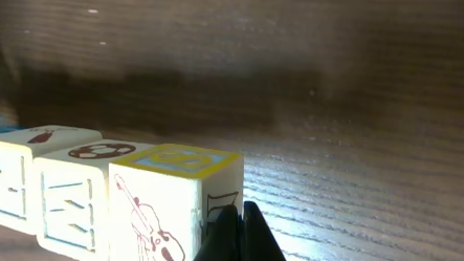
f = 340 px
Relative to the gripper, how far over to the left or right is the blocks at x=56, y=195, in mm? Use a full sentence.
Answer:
Measured left/right from the fingertips, the blocks at x=56, y=195 sits 51 mm left.
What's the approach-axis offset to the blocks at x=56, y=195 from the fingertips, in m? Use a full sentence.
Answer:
Depth-wise, along the approach, the blocks at x=56, y=195 lies in front of the fingers by 0.007 m.
